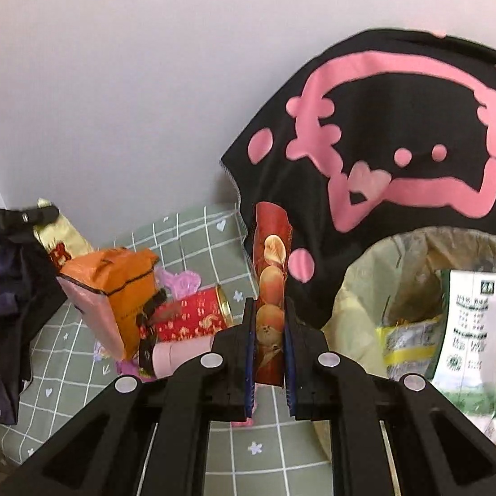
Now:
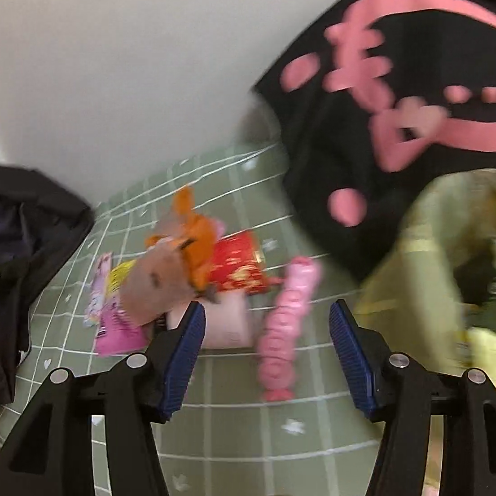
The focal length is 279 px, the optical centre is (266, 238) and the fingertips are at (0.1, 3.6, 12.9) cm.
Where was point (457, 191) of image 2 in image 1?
[394, 252]
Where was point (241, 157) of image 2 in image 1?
[216, 217]
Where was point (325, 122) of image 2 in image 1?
[280, 192]
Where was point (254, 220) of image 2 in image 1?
[223, 275]
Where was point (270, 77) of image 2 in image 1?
[235, 152]
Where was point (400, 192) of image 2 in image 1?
[352, 247]
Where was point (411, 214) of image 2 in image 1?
[348, 275]
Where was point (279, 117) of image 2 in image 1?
[240, 190]
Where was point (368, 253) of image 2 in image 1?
[321, 303]
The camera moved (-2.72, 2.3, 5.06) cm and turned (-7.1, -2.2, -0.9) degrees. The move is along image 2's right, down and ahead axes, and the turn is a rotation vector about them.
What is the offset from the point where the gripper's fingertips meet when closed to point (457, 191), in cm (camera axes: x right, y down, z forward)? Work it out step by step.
In image 1: (394, 252)
Lens distortion: too large to triangulate
Depth ≈ 17.5 cm
Right of the camera ≈ 14.6 cm
Down from the camera ≈ -3.6 cm
Offset = (right, down, depth) - fingertips = (14.6, -3.6, 17.5) - (0.1, 3.6, 12.9) = (14.5, -7.2, 4.6) cm
Between the fingers? no
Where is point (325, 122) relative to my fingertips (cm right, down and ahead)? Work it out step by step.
In image 1: (280, 192)
Lens distortion: too large to triangulate
Depth ≈ 26.6 cm
Right of the camera ≈ 6.1 cm
Down from the camera ≈ -11.9 cm
Offset = (right, down, depth) - fingertips = (6.1, -11.9, 26.6) - (0.1, 3.6, 12.9) = (6.0, -15.5, 13.7) cm
Between the fingers? no
